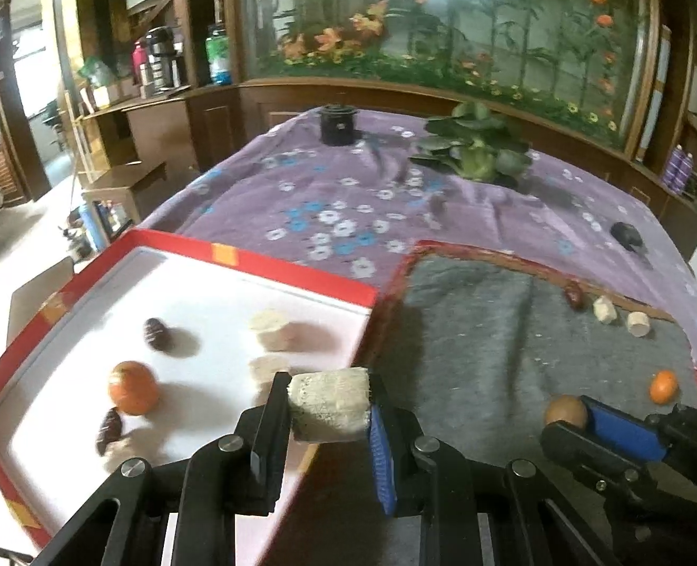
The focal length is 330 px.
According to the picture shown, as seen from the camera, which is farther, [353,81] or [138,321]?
[353,81]

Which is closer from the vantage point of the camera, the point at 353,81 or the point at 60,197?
the point at 353,81

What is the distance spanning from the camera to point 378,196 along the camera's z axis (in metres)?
0.383

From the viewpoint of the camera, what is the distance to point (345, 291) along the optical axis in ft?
0.795

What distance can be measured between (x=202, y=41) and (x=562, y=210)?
1.558m

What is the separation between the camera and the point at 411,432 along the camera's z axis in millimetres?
85

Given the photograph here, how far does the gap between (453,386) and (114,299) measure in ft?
0.942

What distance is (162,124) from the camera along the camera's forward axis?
1221 millimetres

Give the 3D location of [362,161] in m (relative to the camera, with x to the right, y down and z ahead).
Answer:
(0.022, -0.182, 0.461)

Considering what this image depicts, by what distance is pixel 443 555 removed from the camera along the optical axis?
0.042m

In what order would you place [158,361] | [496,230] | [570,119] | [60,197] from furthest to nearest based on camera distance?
[60,197] > [570,119] > [496,230] > [158,361]

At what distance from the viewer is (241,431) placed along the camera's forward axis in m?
0.082

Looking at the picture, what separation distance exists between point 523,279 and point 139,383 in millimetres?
317

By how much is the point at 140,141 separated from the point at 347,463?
69.81 inches

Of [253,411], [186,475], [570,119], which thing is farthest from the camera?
[570,119]

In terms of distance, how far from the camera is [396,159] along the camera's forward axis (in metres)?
0.472

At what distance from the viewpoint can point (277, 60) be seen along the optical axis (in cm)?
116.3

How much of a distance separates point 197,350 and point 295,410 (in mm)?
136

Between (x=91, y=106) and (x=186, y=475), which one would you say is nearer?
(x=186, y=475)

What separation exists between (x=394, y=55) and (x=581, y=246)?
1.179 metres

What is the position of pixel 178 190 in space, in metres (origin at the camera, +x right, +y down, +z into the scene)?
(-0.740, -0.421, 1.252)

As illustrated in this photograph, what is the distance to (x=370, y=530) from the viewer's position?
0.430 ft

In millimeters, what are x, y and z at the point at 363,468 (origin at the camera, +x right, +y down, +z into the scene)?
(10, 101, 157)
